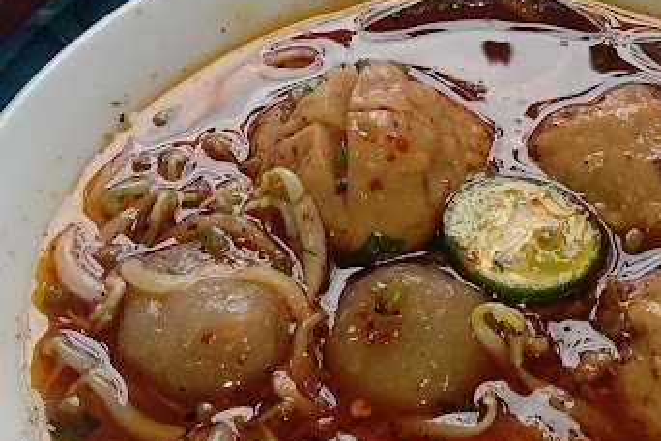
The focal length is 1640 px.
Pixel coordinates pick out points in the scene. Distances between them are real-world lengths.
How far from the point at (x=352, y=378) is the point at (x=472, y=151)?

2.2 inches

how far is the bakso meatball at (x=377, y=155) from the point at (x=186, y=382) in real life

2.2 inches

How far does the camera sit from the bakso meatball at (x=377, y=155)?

12.6 inches

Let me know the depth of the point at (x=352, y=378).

11.9 inches

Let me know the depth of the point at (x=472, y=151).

13.1 inches

